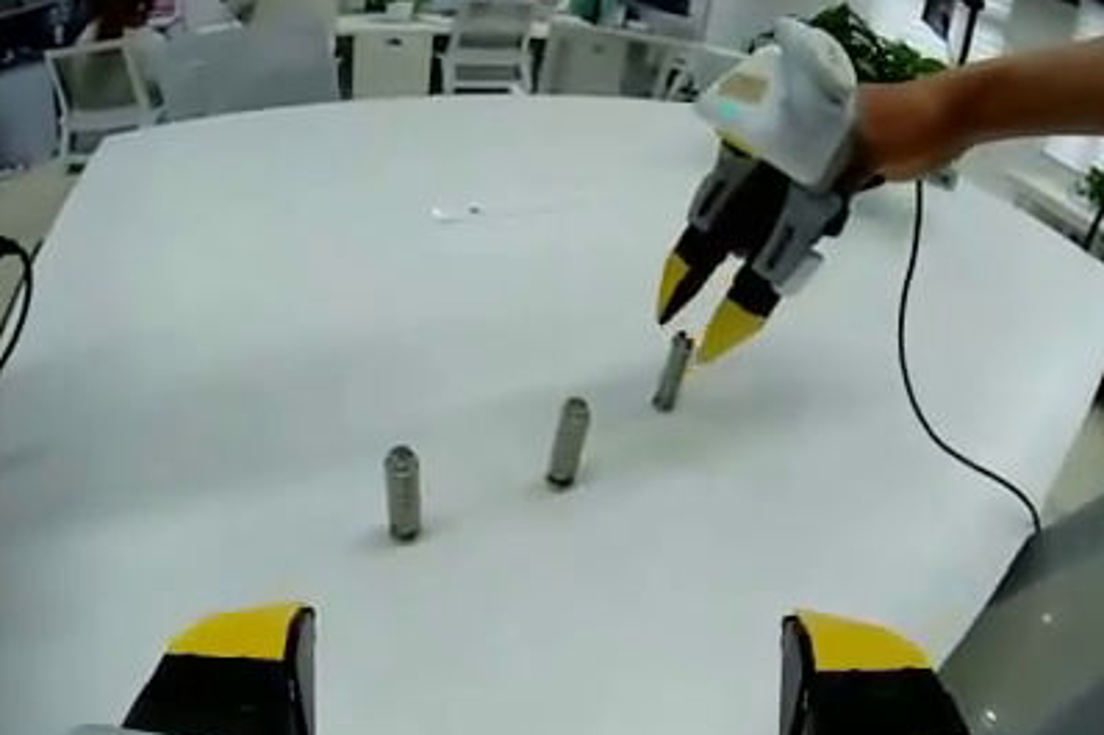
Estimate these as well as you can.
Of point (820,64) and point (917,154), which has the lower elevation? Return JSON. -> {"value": "point (917,154)"}
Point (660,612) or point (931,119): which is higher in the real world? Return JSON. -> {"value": "point (931,119)"}
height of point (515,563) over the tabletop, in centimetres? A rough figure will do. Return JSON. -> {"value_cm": 0}
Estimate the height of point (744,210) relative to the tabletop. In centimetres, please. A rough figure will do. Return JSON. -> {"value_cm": 14}
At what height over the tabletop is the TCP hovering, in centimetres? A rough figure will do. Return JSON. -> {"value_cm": 13}
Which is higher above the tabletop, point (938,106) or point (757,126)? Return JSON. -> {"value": "point (938,106)"}
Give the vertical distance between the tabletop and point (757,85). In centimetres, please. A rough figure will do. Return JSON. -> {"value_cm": 22}
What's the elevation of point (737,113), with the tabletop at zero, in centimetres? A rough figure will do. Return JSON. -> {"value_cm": 20}
